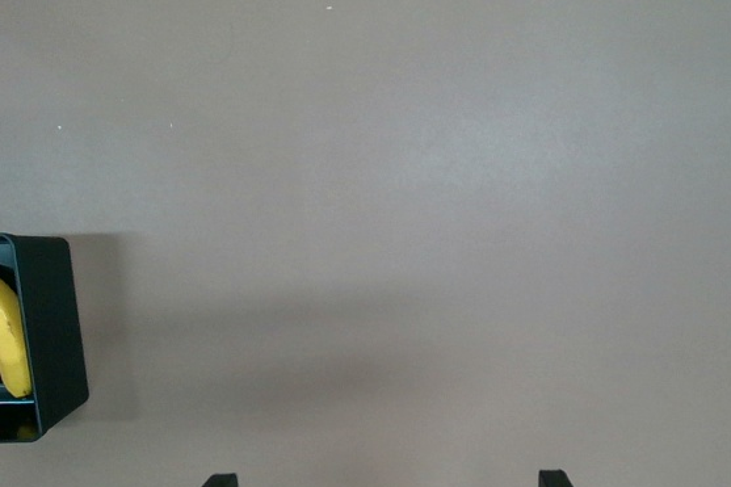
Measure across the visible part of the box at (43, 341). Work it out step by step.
Actual size: about 22.7 cm
Endpoints: (43, 238), (43, 433)
Apparent size = 433 - 238 = 195 px
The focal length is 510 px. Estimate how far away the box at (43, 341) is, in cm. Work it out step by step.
Depth = focal length * actual size / apparent size = 510 * 22.7 / 195 = 59.4 cm
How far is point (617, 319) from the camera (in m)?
0.662
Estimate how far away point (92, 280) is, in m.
0.652
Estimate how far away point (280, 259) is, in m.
0.649
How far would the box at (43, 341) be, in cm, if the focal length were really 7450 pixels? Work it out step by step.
Depth = focal length * actual size / apparent size = 7450 * 22.7 / 195 = 867.3 cm
